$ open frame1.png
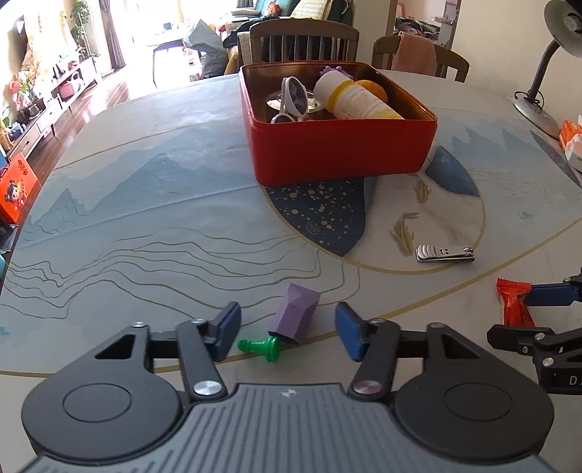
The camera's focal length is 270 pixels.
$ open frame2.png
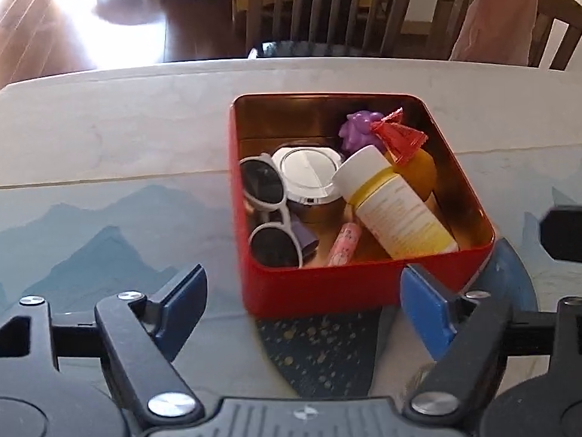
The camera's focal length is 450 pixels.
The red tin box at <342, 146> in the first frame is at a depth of 21.9 cm.
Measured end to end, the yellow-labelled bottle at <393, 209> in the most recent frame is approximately 9.2 cm.
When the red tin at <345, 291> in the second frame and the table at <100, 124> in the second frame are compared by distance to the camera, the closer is the red tin.
